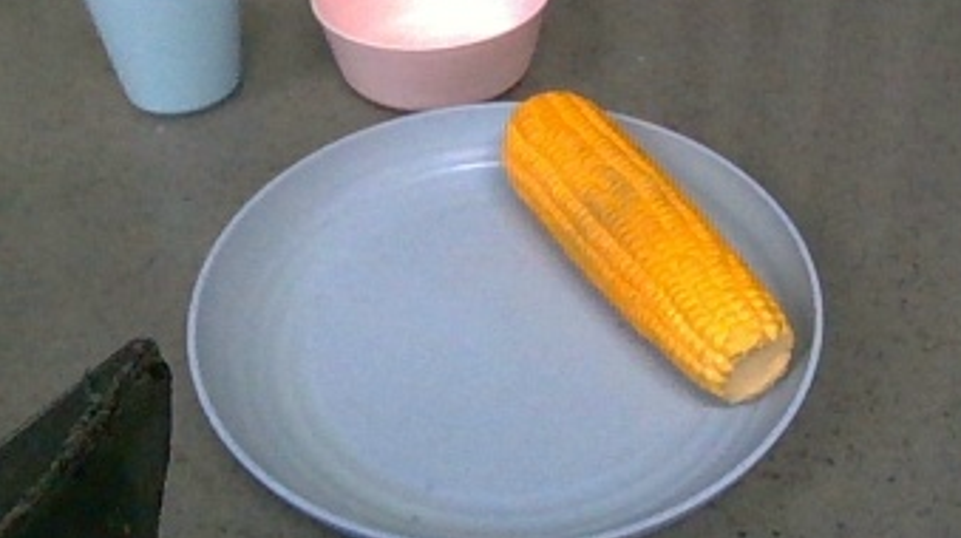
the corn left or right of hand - right
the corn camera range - 40.5 centimeters
